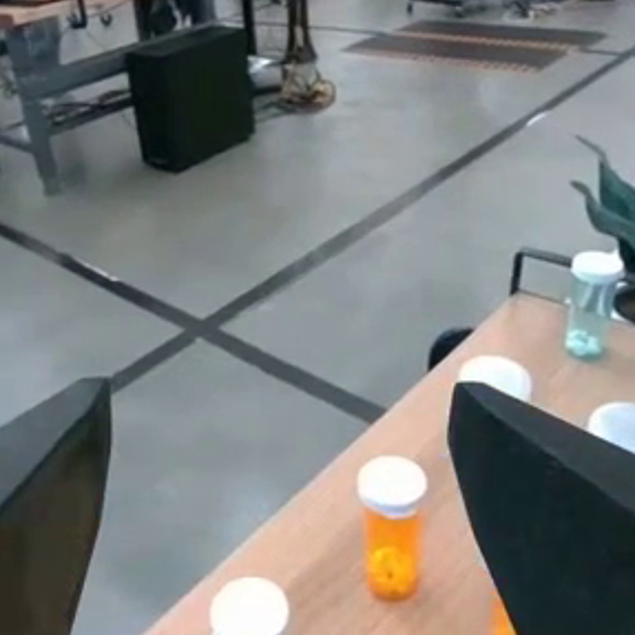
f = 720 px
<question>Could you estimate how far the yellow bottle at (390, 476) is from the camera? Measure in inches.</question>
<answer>roughly 11.2 in</answer>
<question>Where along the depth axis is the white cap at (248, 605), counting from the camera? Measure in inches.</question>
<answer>roughly 9.5 in</answer>
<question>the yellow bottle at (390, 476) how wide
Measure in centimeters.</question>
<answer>roughly 2.2 cm</answer>
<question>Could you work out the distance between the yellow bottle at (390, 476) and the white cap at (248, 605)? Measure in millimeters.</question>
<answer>roughly 79 mm</answer>
